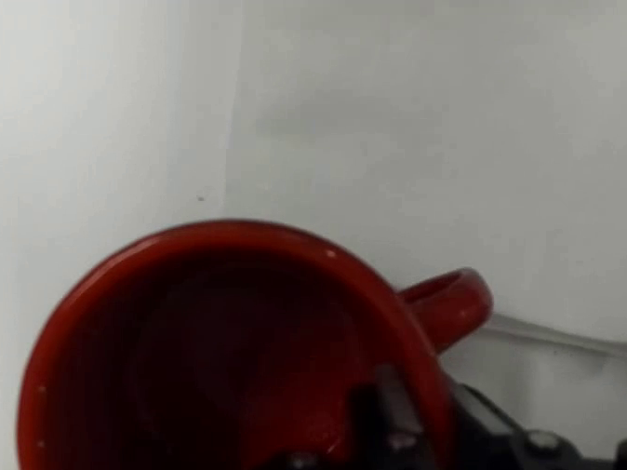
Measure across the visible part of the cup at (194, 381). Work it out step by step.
Actual span ≈ 12.7 cm
Edge pixels: (15, 444), (482, 282)
Span in pixels = √((482 − 15)² + (444 − 282)²) = 494 px
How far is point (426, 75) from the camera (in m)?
0.219
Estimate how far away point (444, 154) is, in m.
0.221
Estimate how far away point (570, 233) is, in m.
0.219
